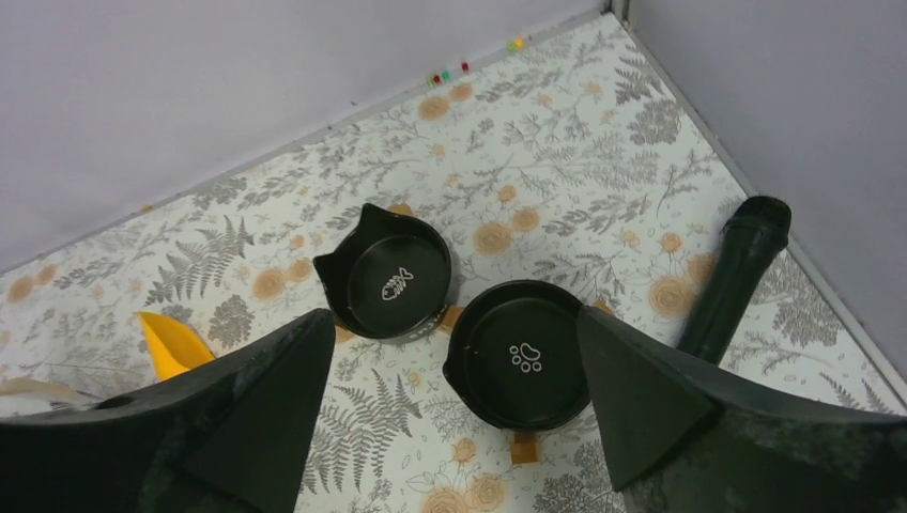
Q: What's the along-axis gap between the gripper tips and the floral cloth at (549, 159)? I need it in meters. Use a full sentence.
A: The along-axis distance from the fingertips to the floral cloth at (549, 159) works out to 0.33 m.
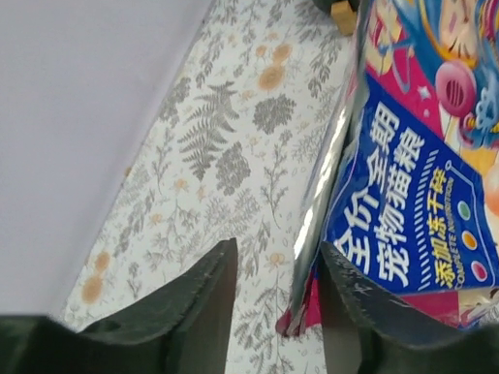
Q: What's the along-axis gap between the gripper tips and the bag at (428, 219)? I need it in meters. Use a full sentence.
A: The along-axis distance from the fingertips to the bag at (428, 219) works out to 0.05 m.
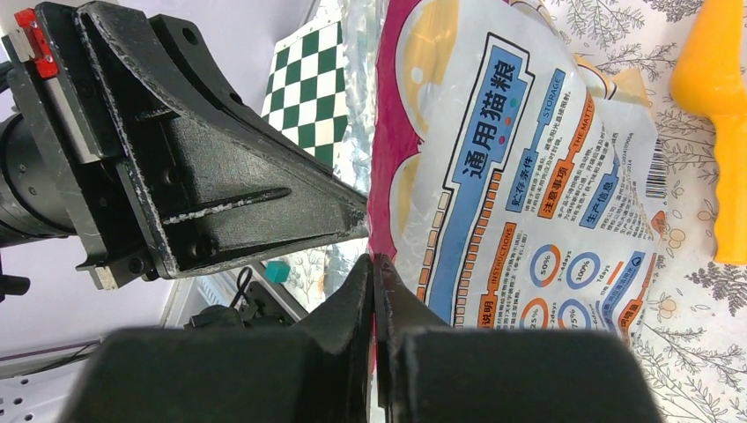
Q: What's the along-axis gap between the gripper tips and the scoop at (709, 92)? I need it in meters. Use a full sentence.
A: The along-axis distance from the fingertips to the scoop at (709, 92) works out to 0.17 m.
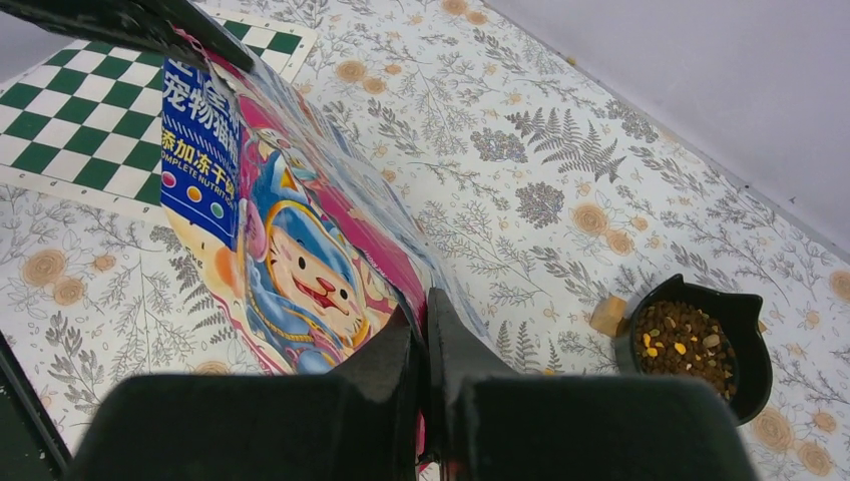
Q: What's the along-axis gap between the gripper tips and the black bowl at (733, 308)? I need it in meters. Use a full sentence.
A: The along-axis distance from the fingertips to the black bowl at (733, 308) works out to 0.13 m.
